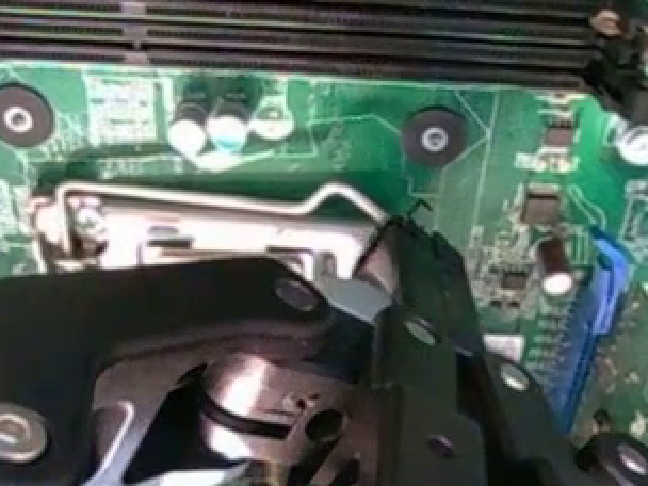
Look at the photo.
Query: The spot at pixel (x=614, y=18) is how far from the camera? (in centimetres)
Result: 14.0 cm
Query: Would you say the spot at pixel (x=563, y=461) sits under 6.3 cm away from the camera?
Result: no
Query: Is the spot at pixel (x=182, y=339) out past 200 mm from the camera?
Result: no
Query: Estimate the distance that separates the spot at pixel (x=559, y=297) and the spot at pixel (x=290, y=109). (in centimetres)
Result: 7.1 cm
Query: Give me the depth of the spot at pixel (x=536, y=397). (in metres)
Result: 0.122 m
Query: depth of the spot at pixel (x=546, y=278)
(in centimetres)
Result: 16.3 cm
